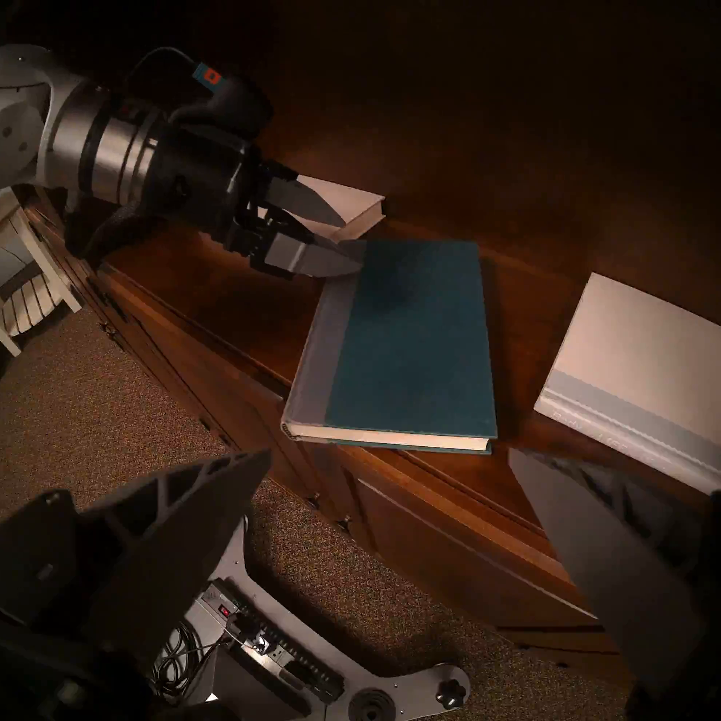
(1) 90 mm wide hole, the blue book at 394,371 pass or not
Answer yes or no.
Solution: no
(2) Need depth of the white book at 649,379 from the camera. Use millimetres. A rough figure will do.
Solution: 285 mm
